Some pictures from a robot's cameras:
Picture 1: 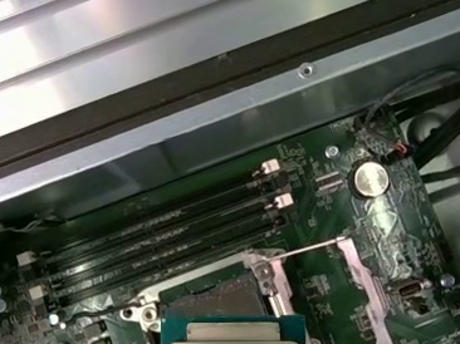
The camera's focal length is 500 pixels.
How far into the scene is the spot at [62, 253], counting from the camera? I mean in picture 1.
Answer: 0.285 metres
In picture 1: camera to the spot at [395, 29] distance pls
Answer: 0.156 metres
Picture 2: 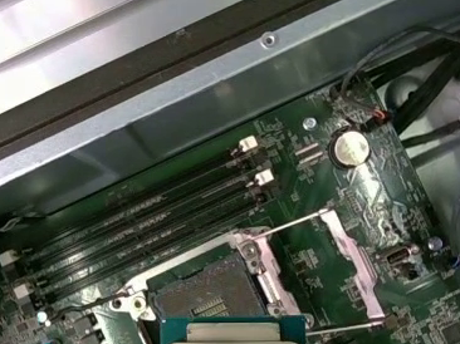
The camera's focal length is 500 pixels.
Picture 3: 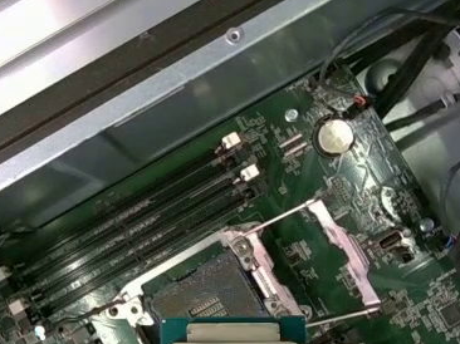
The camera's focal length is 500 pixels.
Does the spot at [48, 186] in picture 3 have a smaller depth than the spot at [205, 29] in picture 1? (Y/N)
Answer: Y
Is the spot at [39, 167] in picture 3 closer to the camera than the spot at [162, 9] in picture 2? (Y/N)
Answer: Y
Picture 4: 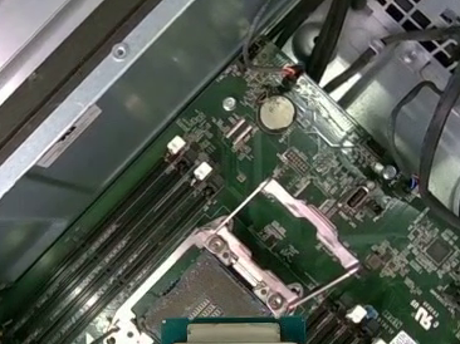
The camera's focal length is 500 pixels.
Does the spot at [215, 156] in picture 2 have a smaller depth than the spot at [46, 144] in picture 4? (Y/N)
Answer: N
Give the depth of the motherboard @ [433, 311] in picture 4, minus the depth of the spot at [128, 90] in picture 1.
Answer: 0.136 metres
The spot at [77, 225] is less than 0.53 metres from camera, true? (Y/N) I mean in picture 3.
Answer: Y
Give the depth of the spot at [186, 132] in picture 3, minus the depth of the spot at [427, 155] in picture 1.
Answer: -0.046 metres
